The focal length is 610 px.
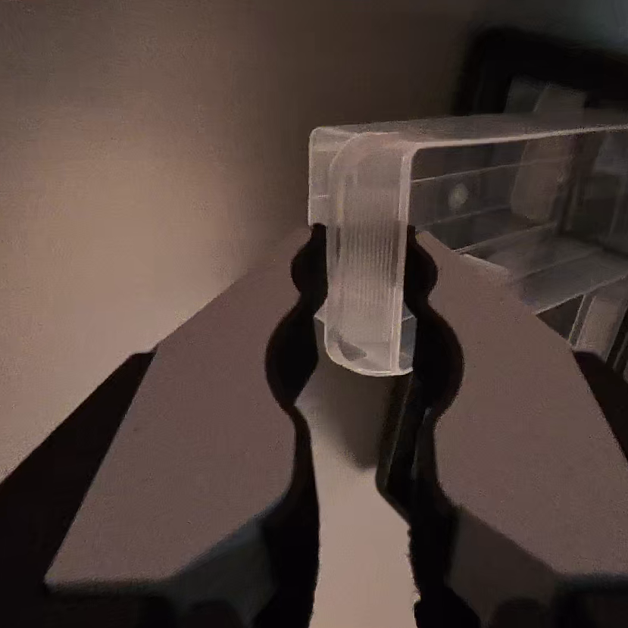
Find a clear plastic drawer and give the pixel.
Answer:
(505,185)

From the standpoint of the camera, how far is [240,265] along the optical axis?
0.25m

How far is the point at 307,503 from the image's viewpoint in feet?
0.25

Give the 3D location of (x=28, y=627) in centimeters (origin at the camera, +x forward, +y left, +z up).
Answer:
(6.5, 2.7, -3.0)

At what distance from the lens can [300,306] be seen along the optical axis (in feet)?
0.35

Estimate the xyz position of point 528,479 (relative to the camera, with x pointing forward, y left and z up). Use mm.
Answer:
(73, -27, -20)

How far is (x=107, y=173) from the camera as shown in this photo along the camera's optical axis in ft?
0.66

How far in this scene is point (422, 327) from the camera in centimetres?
10.3

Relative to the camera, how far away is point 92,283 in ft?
0.71

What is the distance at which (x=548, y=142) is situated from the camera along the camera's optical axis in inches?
8.56

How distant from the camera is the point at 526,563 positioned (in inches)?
2.54
